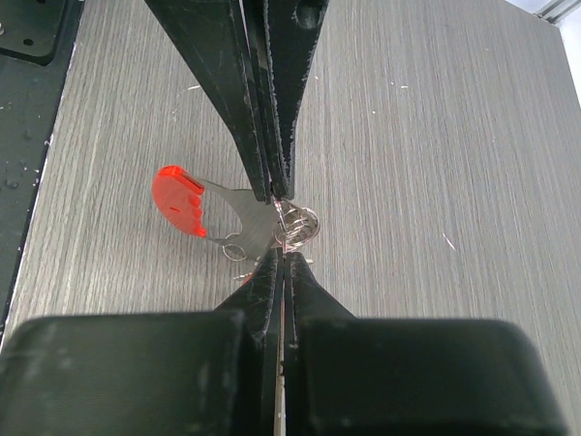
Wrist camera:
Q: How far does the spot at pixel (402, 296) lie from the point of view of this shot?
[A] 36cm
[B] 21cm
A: A
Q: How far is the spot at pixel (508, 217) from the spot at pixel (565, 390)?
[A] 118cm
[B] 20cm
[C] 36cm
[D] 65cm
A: B
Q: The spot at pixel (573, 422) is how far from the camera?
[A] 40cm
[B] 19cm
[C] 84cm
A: A
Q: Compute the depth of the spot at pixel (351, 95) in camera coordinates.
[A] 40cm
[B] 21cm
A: A
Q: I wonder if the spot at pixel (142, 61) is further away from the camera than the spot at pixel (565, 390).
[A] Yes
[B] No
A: B
